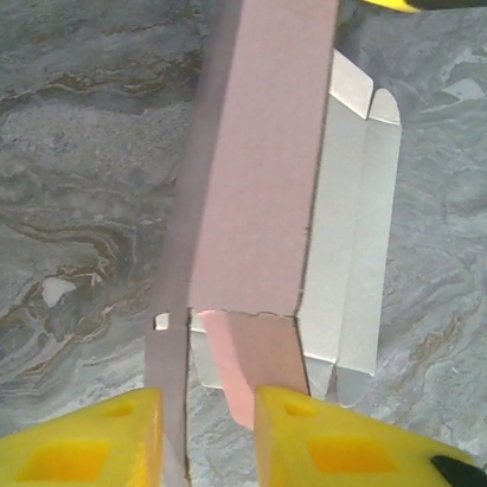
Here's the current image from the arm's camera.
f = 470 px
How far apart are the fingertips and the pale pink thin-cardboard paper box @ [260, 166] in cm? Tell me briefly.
Looks like 5.2 centimeters.
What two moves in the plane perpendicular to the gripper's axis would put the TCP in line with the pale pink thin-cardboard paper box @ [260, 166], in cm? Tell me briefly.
Go 1.1 centimeters to the right and 4.3 centimeters up.
